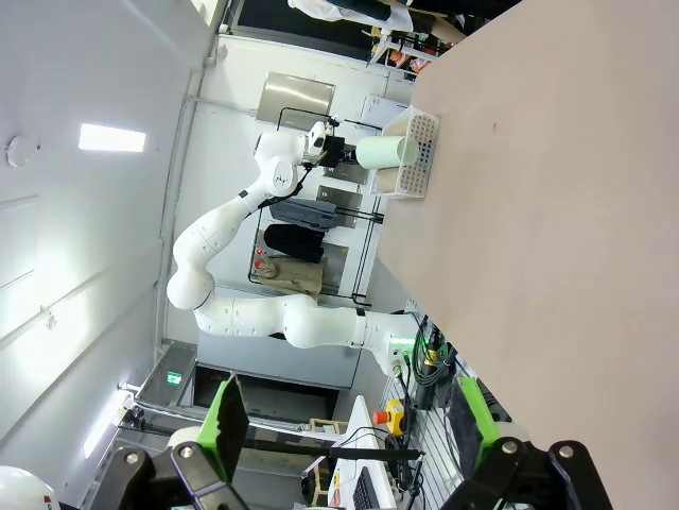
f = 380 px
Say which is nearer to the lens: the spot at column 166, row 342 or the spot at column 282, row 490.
the spot at column 282, row 490
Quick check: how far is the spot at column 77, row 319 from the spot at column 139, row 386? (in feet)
6 feet
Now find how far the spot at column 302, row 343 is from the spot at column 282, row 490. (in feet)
9 feet
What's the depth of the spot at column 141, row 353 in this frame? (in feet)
12 feet
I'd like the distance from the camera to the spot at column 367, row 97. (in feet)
12 feet
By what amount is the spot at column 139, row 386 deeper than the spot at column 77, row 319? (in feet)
5 feet
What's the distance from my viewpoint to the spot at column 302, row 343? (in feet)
3 feet
